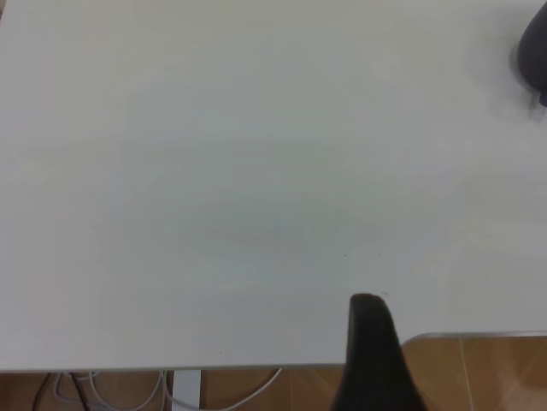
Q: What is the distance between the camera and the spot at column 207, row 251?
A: About 497 millimeters
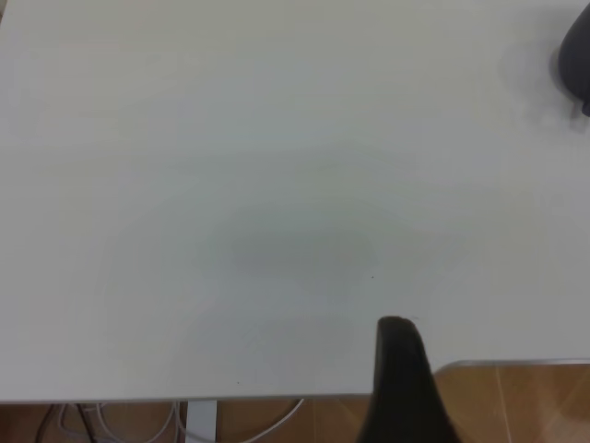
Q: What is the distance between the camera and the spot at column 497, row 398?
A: About 1368 millimeters
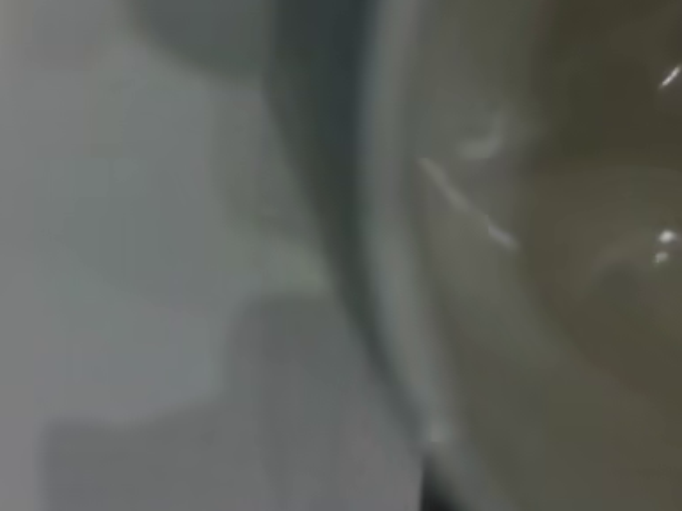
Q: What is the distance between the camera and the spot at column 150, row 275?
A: About 173 millimeters
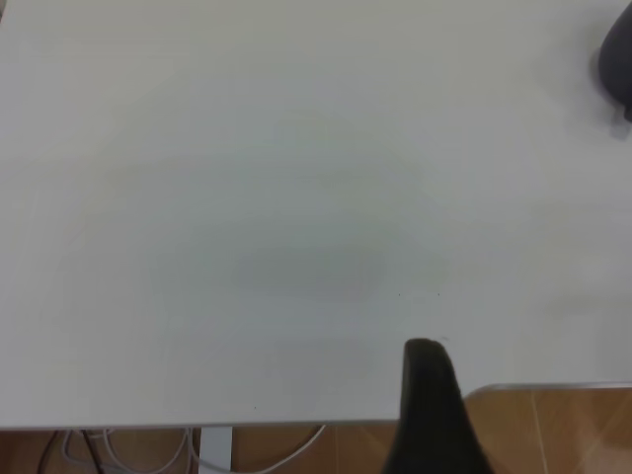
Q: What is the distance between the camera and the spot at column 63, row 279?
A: About 501 millimeters
